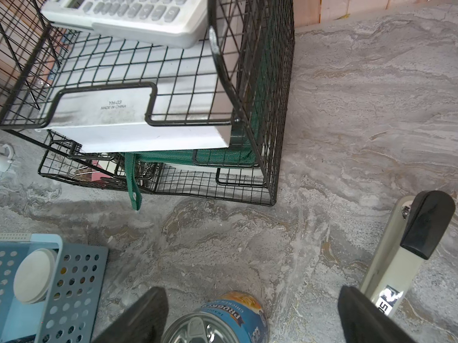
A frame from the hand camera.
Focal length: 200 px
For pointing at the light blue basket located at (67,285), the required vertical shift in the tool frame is down.
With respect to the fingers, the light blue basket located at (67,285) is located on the left.
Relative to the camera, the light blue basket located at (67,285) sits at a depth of 286 mm.
